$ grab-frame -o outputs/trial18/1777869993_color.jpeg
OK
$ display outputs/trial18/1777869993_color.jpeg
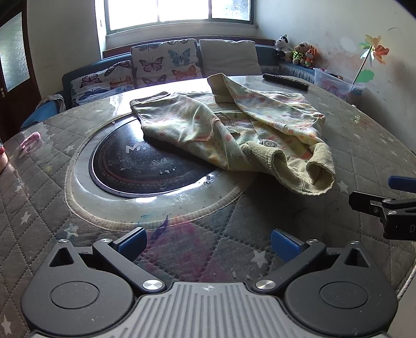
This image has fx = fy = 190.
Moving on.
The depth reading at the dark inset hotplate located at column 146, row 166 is 25.5 centimeters.
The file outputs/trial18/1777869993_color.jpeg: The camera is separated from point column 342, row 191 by 21.1 centimeters.
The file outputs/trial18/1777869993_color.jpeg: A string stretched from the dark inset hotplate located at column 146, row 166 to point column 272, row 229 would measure 18.0 centimeters.
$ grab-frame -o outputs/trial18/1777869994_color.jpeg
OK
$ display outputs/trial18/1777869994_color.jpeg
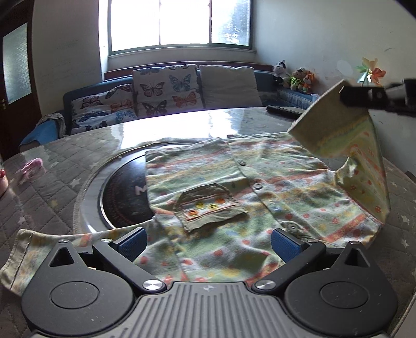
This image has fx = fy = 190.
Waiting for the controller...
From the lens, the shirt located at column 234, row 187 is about 28.6 centimeters away.
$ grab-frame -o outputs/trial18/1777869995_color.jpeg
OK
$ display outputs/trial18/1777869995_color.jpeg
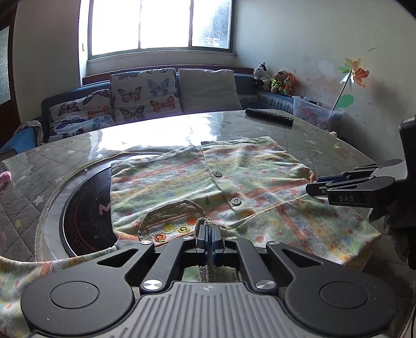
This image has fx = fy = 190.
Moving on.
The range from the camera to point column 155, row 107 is 157.1 centimeters.
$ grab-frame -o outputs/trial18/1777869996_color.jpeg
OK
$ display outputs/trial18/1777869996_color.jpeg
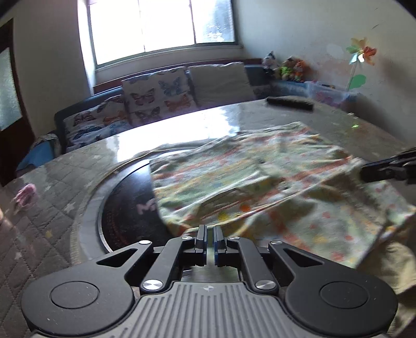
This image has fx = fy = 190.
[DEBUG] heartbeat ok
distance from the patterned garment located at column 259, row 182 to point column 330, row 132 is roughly 28.2 centimeters
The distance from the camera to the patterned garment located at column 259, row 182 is 25.0 centimeters.
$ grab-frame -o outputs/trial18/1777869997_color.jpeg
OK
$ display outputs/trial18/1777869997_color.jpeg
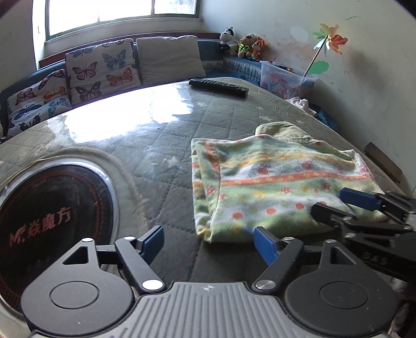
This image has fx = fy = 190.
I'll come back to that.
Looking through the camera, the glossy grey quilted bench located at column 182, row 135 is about 31.0 centimeters away.
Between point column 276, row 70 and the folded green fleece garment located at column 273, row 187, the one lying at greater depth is point column 276, row 70.
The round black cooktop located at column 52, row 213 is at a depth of 18.4 centimeters.
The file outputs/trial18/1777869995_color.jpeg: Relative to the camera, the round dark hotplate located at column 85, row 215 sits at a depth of 22.4 centimeters.
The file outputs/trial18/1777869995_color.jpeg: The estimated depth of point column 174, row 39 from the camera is 211.2 centimeters.
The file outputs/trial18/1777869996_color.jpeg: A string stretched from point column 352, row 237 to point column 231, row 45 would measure 301.8 centimeters.
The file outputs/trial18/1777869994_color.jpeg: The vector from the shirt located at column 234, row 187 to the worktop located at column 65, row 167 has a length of 36.2 centimeters.
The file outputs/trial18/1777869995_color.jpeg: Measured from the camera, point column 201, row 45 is 230.1 centimeters away.
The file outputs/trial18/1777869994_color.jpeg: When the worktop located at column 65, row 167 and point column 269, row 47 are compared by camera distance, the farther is point column 269, row 47.
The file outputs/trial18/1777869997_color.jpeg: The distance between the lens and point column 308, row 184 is 21.9 centimeters.
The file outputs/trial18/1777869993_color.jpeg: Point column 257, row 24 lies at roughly 208.9 centimeters from the camera.
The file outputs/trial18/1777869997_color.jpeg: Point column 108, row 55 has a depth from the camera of 116.2 centimeters.
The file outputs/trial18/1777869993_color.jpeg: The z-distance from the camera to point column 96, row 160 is 26.9 centimeters.
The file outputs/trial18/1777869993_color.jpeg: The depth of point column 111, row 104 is 44.4 centimeters.
